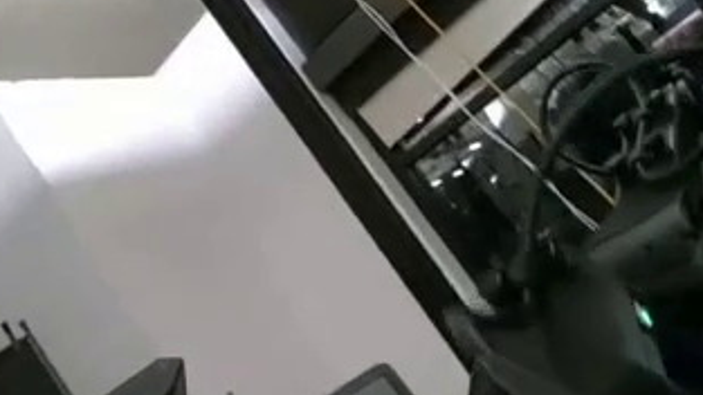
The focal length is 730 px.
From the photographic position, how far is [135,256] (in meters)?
3.287

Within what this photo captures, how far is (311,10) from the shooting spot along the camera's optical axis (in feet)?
12.838

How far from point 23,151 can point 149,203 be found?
2.053 ft

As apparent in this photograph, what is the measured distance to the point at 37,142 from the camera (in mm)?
3285

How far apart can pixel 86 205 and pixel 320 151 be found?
2.670m

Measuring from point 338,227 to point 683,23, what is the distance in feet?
6.000

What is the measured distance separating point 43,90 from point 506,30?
88.97 inches

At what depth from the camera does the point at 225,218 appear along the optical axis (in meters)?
3.672

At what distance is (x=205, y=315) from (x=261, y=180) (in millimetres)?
723

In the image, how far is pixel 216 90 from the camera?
369.7cm

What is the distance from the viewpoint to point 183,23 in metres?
3.827

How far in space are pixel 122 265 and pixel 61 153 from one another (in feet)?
2.038

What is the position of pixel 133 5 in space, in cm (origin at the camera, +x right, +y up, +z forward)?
(-103.6, 90.6, 345.2)

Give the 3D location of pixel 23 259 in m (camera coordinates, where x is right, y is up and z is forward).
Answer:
(-1.549, -0.288, 3.294)

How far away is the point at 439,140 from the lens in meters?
3.806

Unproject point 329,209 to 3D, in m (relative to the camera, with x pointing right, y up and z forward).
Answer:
(-0.117, -0.064, 3.544)

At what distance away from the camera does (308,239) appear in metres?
3.555

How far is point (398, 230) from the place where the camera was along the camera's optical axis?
0.857 meters
